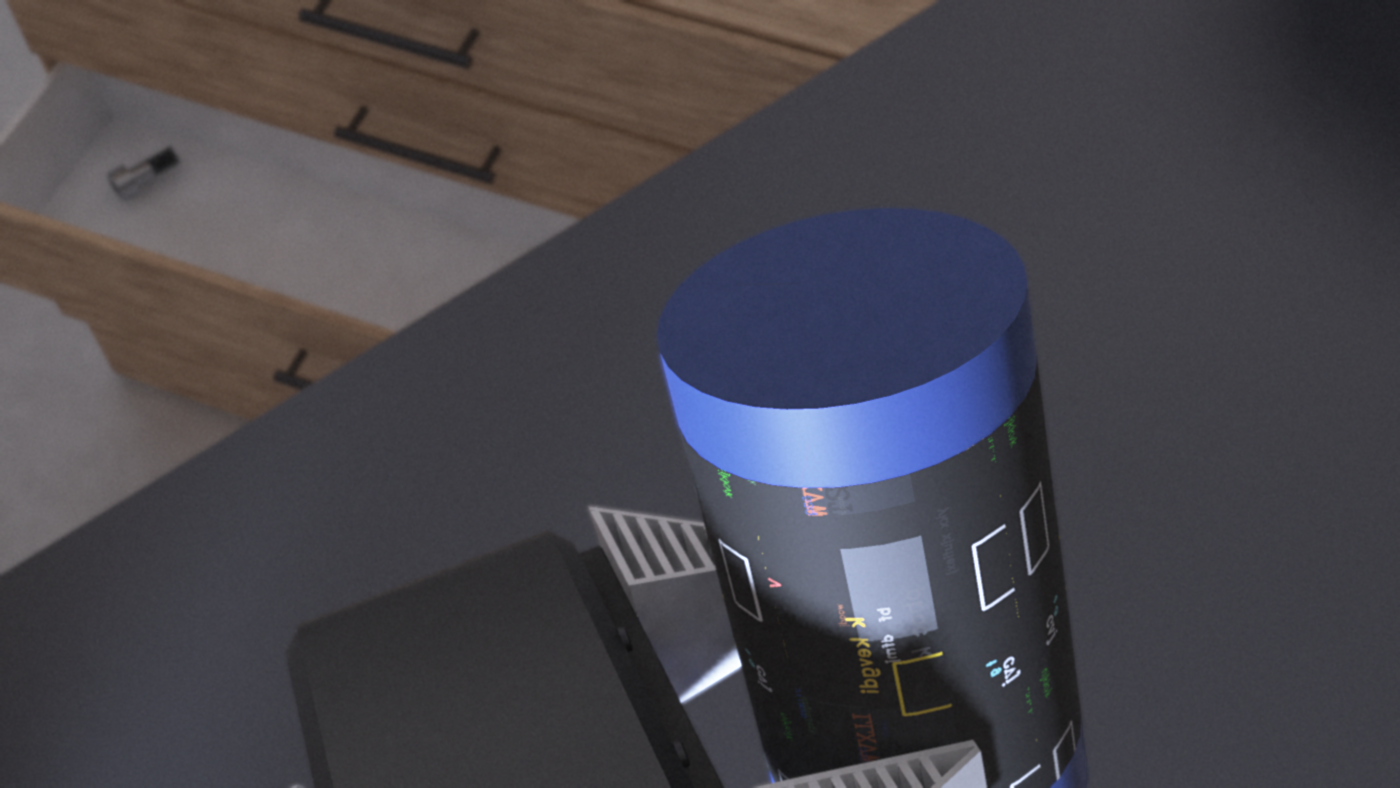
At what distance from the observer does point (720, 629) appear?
0.361 meters

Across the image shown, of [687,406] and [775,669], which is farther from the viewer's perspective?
[775,669]

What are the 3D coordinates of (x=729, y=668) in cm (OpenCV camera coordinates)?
(0.6, 5.6, 36.7)

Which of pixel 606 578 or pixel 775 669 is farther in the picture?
pixel 606 578

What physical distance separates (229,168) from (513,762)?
1.501 metres

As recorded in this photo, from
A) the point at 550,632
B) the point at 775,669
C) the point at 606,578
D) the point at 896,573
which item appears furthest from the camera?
the point at 606,578

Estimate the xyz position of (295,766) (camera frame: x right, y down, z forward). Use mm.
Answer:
(-158, 145, 702)

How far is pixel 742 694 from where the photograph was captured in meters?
0.712

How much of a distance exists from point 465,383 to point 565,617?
1.539 feet

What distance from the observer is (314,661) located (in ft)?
1.122

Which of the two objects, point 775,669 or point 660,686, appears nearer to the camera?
point 775,669

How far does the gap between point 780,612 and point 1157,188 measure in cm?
59.6

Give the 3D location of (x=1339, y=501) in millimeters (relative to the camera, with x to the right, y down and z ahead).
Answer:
(267, 45, 751)

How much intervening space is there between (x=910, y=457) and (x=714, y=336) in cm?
4.0

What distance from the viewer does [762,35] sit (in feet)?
4.122

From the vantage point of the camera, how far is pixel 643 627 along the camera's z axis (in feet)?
1.163

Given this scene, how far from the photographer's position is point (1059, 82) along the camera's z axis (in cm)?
88.4

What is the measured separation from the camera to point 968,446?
280mm

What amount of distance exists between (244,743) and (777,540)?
473 mm

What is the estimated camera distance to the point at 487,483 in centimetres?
76.9

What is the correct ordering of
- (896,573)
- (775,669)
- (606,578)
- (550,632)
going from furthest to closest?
(606,578), (550,632), (775,669), (896,573)

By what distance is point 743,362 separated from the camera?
286 mm

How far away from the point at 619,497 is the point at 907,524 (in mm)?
485
